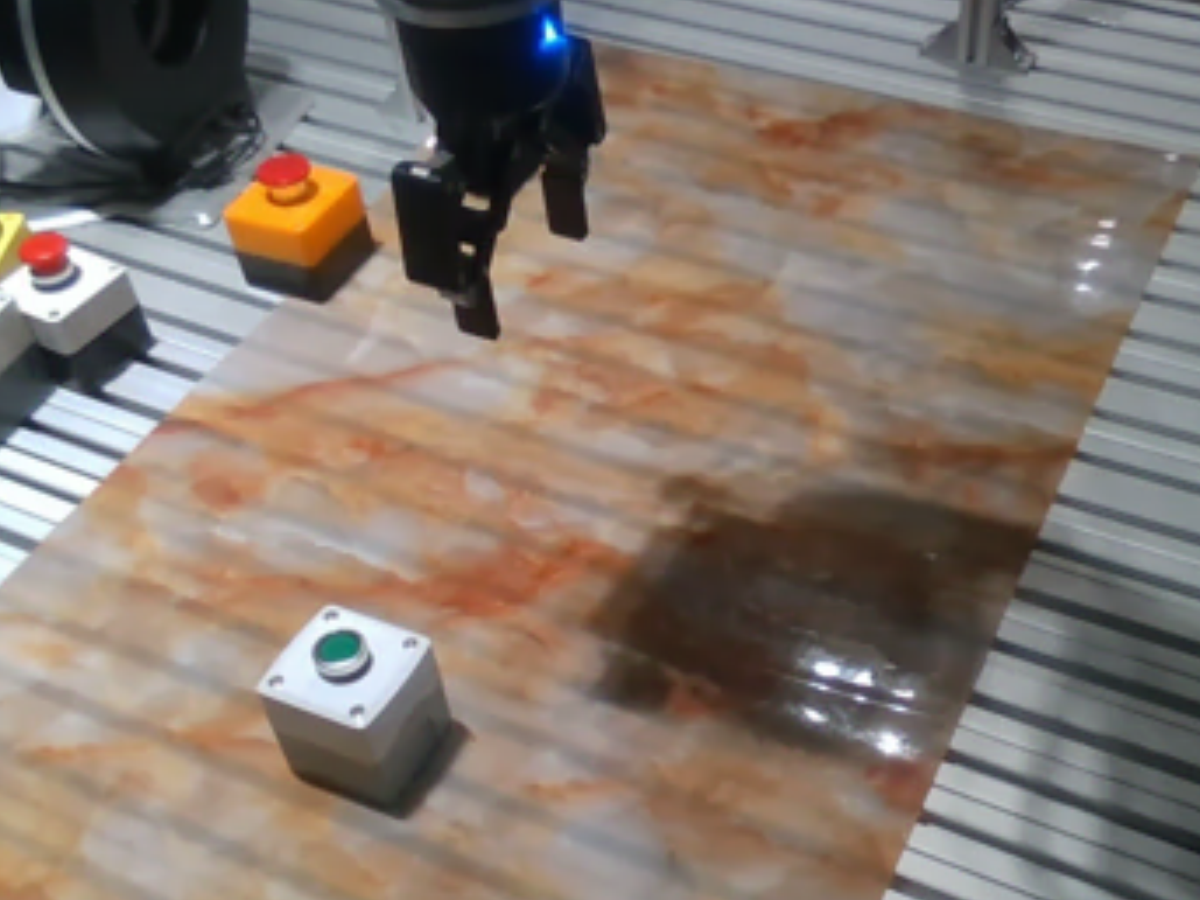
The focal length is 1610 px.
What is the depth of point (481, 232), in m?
0.763
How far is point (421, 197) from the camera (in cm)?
72.9
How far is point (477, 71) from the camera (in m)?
0.709
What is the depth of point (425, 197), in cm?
72.8
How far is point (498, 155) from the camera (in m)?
0.757
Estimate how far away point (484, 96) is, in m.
0.718
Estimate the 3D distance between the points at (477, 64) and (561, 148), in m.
0.094
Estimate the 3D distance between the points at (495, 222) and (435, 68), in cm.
7.7
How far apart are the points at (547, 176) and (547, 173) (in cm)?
0.2
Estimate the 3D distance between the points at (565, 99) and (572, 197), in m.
0.050
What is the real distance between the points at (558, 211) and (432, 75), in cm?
14.5
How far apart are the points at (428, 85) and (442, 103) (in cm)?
1.0
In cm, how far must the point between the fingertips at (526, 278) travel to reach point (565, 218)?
4.4
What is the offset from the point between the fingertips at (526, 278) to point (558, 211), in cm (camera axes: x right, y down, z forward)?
1.5, -3.9, 1.7
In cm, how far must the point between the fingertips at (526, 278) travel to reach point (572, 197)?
4.9
